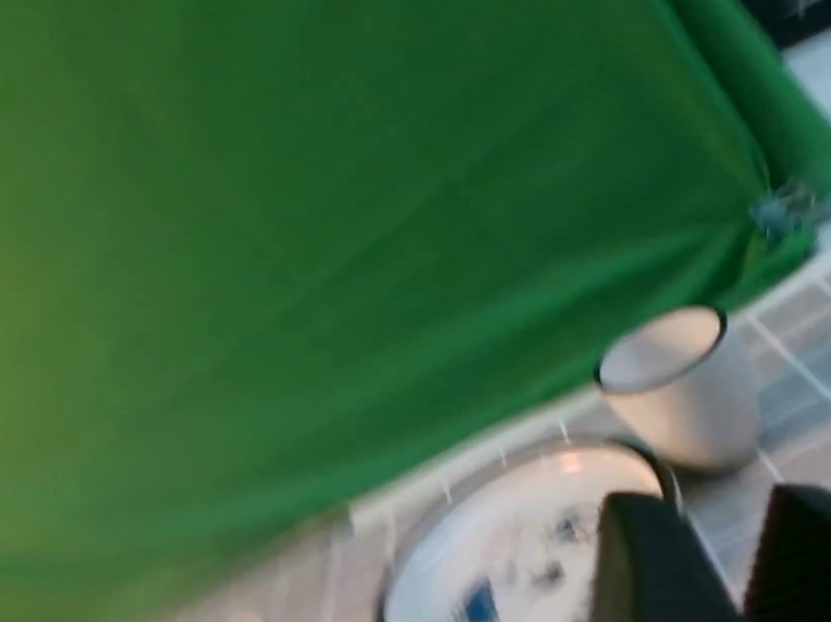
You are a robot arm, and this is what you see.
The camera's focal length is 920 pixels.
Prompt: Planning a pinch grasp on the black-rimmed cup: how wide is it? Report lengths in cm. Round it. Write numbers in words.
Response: Seven centimetres.

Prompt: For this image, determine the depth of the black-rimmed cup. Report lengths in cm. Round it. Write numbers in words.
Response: Forty-eight centimetres.

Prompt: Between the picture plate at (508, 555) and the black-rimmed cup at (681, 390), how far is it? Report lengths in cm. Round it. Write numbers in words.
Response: Fifteen centimetres.

